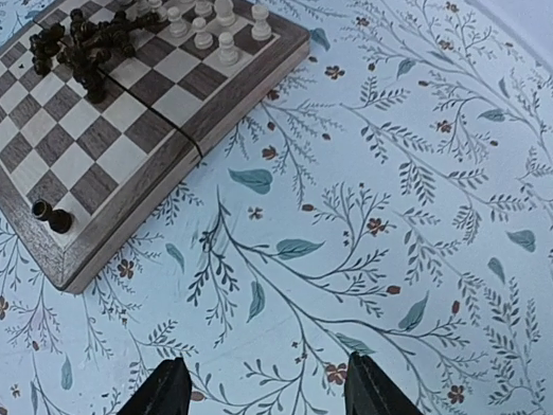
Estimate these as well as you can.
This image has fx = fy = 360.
- Camera distance of the spot at pixel (278, 317)? Tell me briefly.
- I'd estimate 23.3 cm.
- What's the range from the camera to the spot at pixel (441, 310)? Tell me briefly.
- Estimated at 23.2 cm.
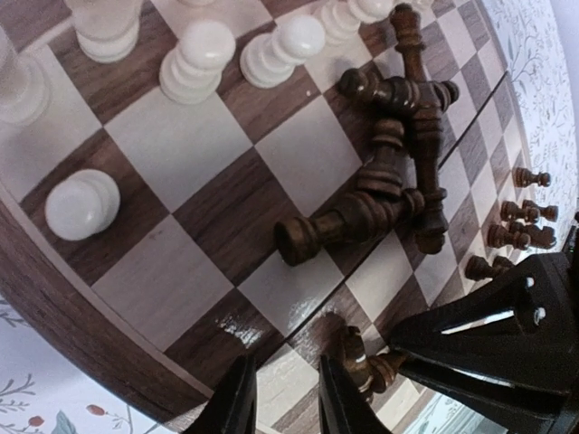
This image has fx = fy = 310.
- Camera distance of the spot at pixel (92, 317)? Tell me briefly.
- I'd estimate 7.0 cm.
- What's the range from the camera to the spot at pixel (210, 206)? Tell me briefly.
- Estimated at 8.4 cm.
